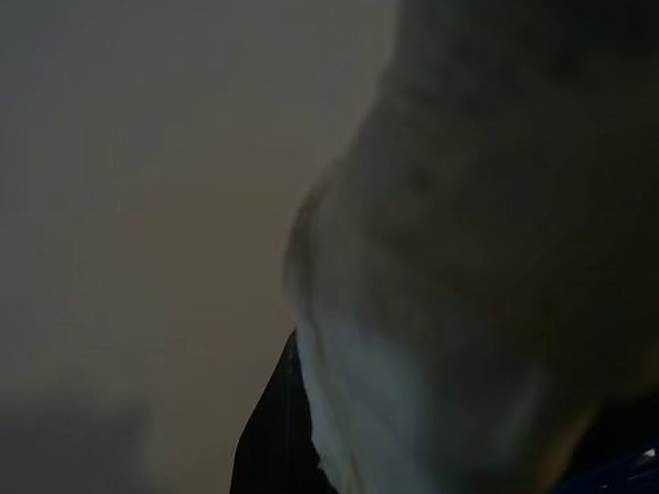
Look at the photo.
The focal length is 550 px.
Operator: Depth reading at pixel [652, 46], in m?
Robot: 0.08 m.
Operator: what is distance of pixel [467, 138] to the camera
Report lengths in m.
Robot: 0.08 m.
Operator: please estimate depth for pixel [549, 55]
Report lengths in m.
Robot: 0.08 m.
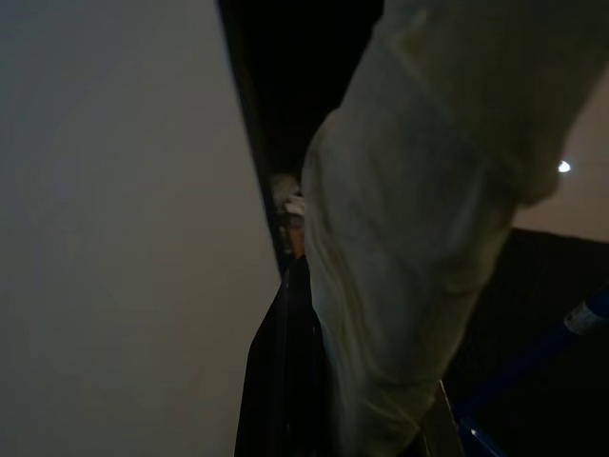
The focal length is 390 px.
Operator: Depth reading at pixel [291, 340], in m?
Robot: 0.07 m.
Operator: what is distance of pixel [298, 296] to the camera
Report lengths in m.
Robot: 0.08 m.
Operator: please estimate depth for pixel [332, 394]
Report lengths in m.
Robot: 0.07 m.
